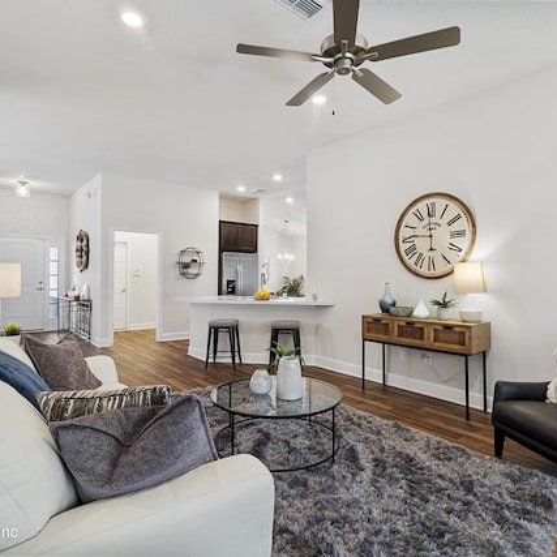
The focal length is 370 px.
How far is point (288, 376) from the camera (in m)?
2.44
